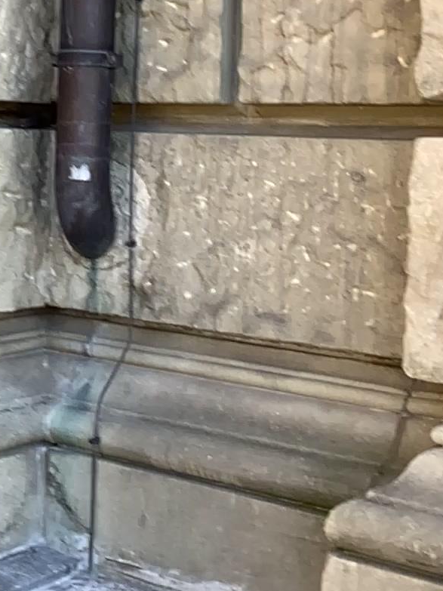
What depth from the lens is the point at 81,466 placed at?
287 centimetres

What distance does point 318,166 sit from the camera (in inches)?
99.9

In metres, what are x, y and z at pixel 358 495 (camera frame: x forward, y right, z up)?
(2.41, 0.27, -0.38)

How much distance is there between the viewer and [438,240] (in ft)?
7.11

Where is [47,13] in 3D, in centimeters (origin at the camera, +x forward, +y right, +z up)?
(289, -43, 69)

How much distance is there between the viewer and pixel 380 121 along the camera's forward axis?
2446 mm

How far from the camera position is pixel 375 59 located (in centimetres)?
241

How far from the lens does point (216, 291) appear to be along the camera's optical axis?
2.71 meters

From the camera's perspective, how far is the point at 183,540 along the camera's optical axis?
2.70 m

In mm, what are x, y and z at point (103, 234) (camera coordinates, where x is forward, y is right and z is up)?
(2876, -283, 145)

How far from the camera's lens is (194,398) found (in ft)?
9.04

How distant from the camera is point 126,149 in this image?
2.82 metres
